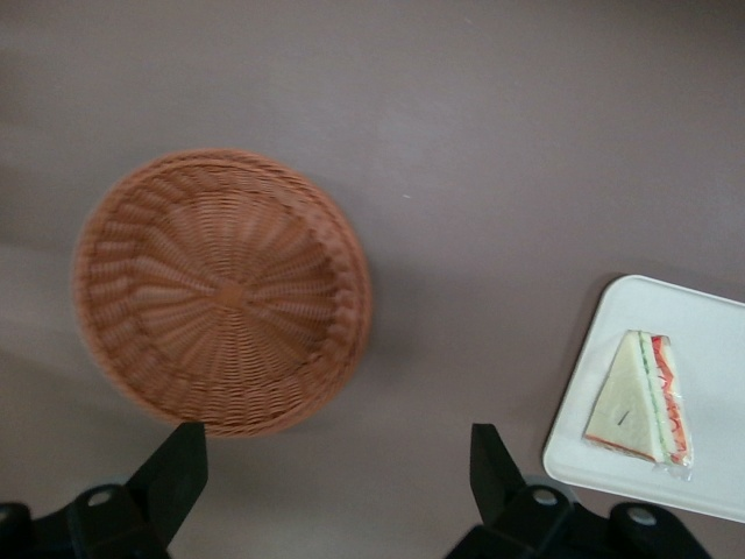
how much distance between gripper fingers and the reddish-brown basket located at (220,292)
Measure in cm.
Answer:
35.6cm.
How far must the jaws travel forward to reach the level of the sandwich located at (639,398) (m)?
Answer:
0.293m.
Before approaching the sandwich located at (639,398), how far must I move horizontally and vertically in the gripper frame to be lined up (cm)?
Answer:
Right: 29.3cm, down: 11.8cm.
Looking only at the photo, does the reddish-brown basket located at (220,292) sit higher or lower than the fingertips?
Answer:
Higher.
